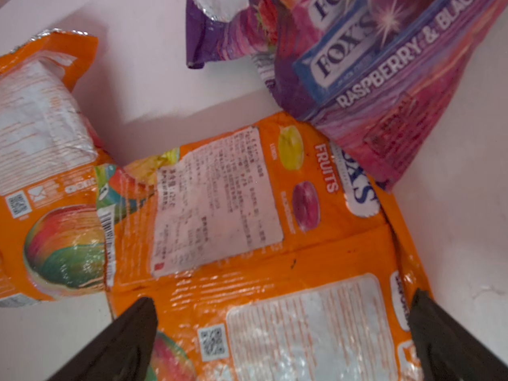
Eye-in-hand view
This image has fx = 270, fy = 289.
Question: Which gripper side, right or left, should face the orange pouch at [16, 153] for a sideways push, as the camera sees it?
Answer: Left.

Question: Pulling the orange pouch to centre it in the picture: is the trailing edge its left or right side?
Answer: Left.

